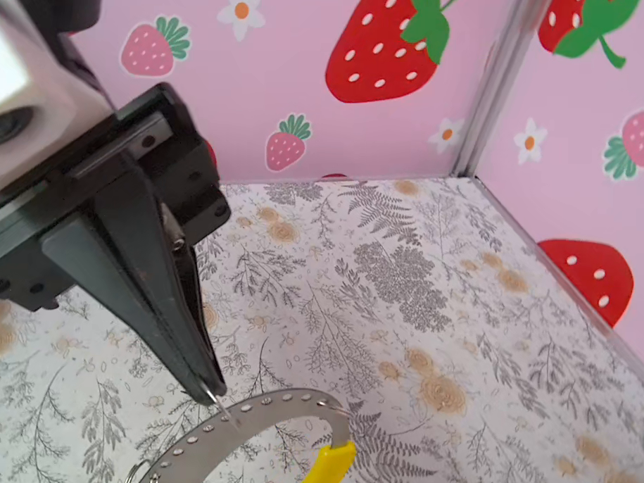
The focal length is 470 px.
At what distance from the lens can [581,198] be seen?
26.92 inches

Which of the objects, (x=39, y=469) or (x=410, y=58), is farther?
(x=410, y=58)

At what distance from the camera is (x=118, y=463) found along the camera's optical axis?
0.366 meters

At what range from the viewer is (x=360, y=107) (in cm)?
77.5

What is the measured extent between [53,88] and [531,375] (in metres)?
0.532

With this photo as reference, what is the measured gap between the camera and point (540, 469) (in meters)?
0.442

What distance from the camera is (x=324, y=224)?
2.195 ft

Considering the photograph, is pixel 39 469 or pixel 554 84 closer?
pixel 39 469

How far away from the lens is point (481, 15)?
751 mm

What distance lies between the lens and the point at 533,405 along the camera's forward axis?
1.630ft

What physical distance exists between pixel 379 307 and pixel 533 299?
20.6cm

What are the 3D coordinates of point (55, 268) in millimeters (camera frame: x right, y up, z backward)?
(-107, -10, -178)

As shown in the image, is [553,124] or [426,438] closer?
[426,438]

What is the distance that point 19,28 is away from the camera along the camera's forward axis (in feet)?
0.352

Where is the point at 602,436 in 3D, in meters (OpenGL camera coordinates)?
(0.270, -0.182, -0.485)

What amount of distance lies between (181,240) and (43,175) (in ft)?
0.200

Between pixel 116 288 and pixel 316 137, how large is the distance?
2.116 feet

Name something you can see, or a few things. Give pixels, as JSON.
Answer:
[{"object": "keyring", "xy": [182, 452]}]
